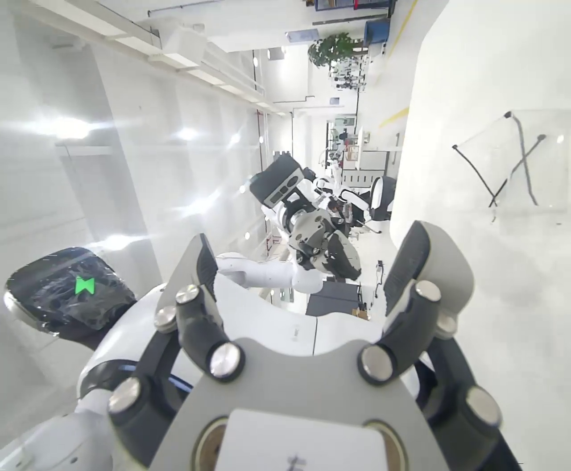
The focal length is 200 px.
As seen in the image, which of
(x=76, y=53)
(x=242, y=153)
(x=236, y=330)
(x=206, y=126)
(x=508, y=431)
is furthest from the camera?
(x=242, y=153)

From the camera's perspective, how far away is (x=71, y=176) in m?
5.255

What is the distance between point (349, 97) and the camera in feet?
27.137

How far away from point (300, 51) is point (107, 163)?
814.2 centimetres

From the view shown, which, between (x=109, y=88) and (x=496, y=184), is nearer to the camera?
(x=496, y=184)

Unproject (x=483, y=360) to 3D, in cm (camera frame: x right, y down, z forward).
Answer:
(22.2, 17.1, 24.3)

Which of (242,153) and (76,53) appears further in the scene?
(242,153)

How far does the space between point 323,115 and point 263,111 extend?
305.6 centimetres

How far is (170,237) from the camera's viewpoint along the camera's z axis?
7.827m

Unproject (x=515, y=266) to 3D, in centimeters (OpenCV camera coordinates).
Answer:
(22.8, 4.9, 21.2)

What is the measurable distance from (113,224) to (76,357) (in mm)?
3438

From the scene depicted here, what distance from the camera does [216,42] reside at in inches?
210.81

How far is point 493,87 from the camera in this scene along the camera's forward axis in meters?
0.271

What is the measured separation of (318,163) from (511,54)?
9953mm

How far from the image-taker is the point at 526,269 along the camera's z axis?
0.200 meters

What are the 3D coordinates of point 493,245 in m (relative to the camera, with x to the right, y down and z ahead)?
(0.236, 0.032, 0.246)

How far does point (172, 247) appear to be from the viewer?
7.934 meters

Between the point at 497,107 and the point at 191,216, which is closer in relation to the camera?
the point at 497,107

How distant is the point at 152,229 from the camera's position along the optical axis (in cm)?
726.1

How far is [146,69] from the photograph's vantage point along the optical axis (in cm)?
619.3

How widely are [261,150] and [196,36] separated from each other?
563.3 cm

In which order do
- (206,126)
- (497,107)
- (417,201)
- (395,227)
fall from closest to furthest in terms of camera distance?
1. (497,107)
2. (417,201)
3. (395,227)
4. (206,126)

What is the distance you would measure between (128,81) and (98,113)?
1.311 m
